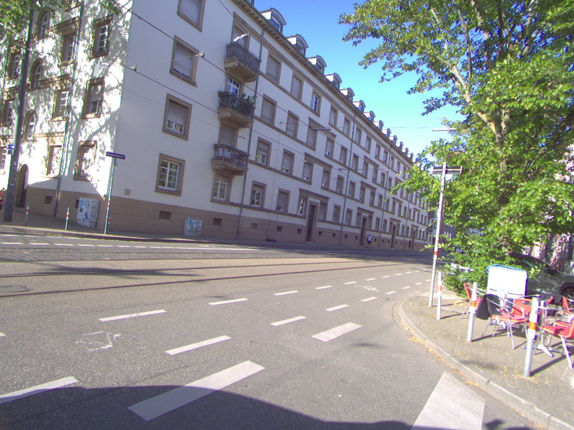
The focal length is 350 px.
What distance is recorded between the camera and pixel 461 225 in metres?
9.79

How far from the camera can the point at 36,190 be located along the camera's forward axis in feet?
69.8

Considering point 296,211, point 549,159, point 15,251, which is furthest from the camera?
point 296,211

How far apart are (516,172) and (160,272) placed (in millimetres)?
9008

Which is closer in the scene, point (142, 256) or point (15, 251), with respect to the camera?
point (15, 251)

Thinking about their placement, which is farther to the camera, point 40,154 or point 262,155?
point 262,155

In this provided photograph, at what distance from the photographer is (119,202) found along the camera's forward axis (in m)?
17.7

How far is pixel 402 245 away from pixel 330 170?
108 feet

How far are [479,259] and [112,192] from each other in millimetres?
15945

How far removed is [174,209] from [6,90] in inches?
609

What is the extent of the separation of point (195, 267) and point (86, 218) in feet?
32.9

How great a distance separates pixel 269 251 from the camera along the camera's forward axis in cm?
2011

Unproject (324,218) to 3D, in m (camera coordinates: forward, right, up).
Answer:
(37.06, 3.90, -0.31)

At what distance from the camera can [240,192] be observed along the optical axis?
83.1ft

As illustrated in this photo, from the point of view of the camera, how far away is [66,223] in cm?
1790

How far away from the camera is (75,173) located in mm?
19065

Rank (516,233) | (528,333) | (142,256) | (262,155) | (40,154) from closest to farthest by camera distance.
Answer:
(528,333) < (516,233) < (142,256) < (40,154) < (262,155)

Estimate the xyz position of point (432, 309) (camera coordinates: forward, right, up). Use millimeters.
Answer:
(8229, 3428, -2138)

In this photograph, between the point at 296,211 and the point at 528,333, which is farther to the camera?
the point at 296,211

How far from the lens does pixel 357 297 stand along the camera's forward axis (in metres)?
9.29

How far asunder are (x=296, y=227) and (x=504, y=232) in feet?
81.0

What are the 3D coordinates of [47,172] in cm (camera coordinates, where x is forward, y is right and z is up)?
(2093, -1397, 240)

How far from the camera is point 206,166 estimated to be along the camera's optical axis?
22416 mm
